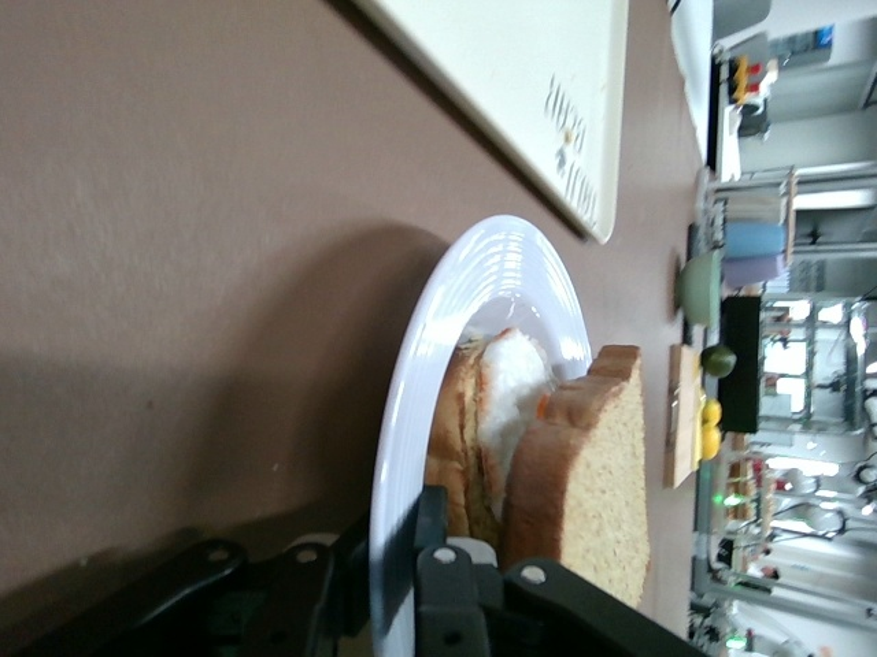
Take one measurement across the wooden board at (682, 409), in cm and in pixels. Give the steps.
True size ≈ 24.4 cm
Edge pixels: (681, 482), (684, 345)
Size in pixels = √((684 - 681)² + (482 - 345)²) = 137 px
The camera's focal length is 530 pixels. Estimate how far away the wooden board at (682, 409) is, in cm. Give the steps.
Distance = focal length × true size / size in pixels = 530 × 24.4 / 137 = 94.4 cm
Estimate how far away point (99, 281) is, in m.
0.12
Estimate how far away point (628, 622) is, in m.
0.10
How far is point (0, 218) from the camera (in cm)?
10.1
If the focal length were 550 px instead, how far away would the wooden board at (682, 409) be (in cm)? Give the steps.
Distance = focal length × true size / size in pixels = 550 × 24.4 / 137 = 98.0 cm
